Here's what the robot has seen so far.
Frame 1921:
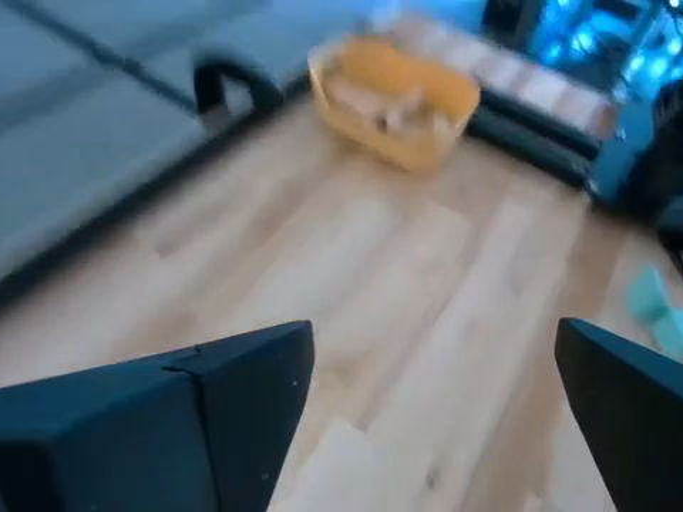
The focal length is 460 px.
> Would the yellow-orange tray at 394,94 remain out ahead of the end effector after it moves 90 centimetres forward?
No.
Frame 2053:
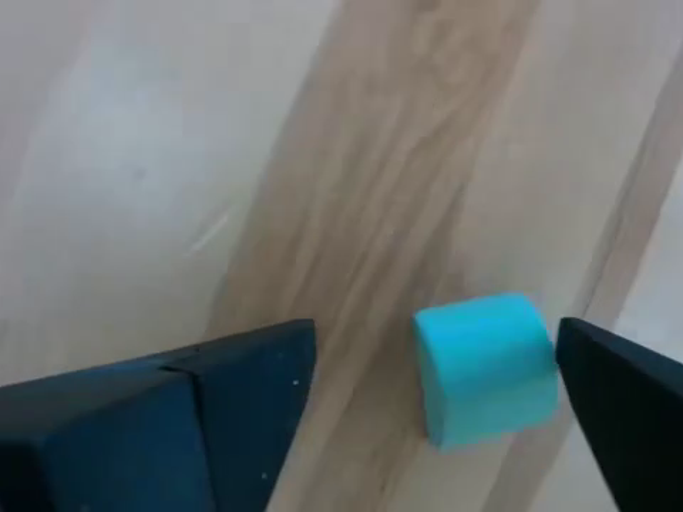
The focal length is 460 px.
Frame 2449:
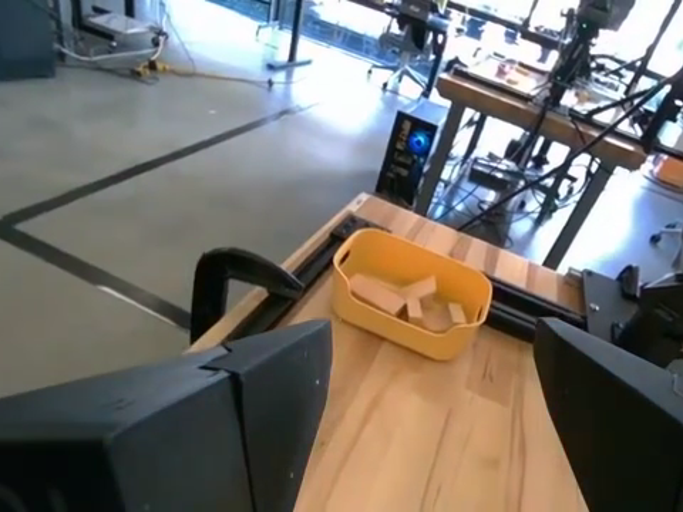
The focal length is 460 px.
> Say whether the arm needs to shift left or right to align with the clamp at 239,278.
Left.
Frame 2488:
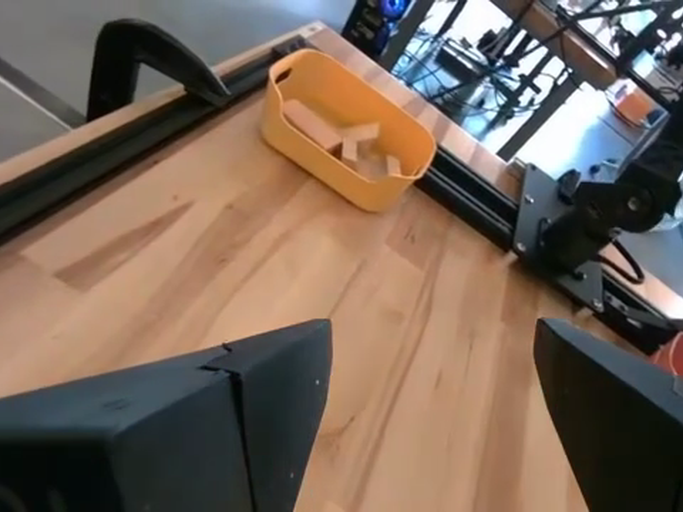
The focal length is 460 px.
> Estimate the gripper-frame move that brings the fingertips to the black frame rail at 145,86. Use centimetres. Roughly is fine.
Left by 22 centimetres, up by 6 centimetres, forward by 31 centimetres.
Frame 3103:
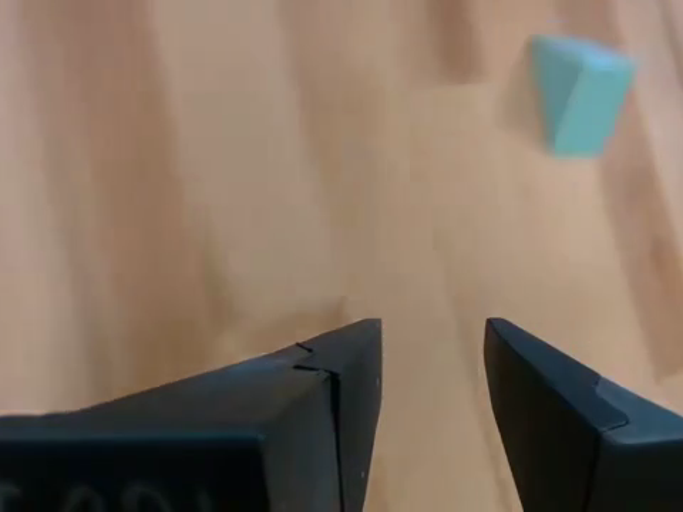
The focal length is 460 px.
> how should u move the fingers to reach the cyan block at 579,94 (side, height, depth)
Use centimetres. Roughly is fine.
Right by 7 centimetres, up by 6 centimetres, forward by 12 centimetres.
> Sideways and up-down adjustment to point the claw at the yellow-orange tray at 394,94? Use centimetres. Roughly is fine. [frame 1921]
Left by 1 centimetre, up by 5 centimetres.
